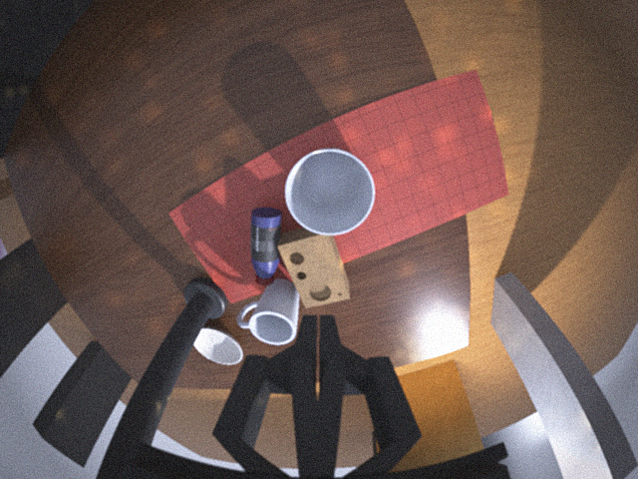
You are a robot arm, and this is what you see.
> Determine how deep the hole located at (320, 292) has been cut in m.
0.007 m
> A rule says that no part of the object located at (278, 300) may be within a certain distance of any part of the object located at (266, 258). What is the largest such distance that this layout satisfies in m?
0.008 m
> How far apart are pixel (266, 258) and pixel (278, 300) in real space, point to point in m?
0.066 m
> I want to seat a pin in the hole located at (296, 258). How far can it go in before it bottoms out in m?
0.010 m
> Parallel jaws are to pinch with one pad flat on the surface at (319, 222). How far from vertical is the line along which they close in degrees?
86°
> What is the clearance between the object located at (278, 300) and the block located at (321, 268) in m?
0.012 m
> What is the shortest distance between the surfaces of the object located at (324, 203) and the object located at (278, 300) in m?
0.132 m
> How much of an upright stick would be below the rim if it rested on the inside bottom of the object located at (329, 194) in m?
0.075 m
